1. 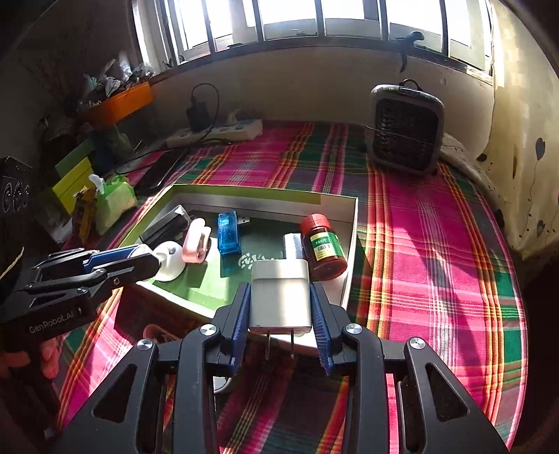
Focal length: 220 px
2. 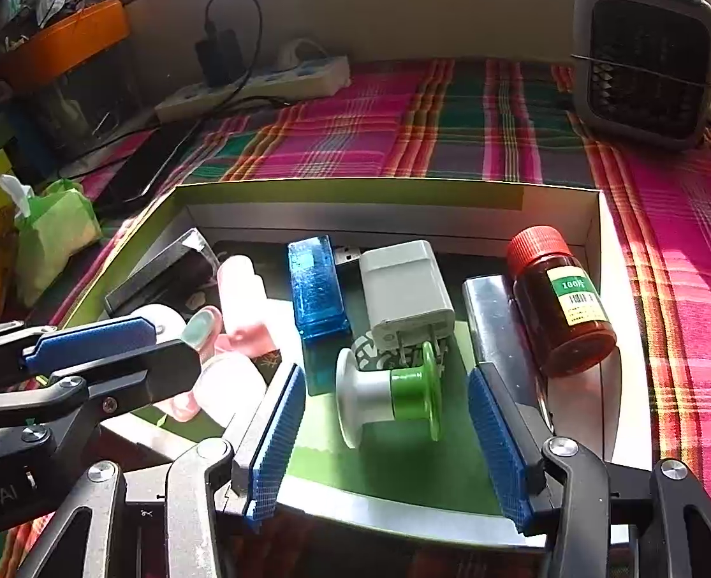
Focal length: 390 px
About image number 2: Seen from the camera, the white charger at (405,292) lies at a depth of 15.2 centimeters.
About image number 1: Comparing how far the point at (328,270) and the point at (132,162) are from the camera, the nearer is the point at (328,270).
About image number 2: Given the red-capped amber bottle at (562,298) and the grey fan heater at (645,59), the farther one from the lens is the grey fan heater.
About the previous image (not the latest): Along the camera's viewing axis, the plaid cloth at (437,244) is 19.1 centimeters out.
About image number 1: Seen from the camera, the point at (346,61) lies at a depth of 32.7 centimeters.
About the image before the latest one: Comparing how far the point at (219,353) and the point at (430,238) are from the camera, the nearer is the point at (219,353).
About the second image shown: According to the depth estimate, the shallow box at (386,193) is 18.6 centimeters from the camera.
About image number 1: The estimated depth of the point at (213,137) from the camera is 43.9 centimeters.
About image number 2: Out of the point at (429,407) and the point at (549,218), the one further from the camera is the point at (549,218).
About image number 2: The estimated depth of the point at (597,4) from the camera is 18.0 centimeters.
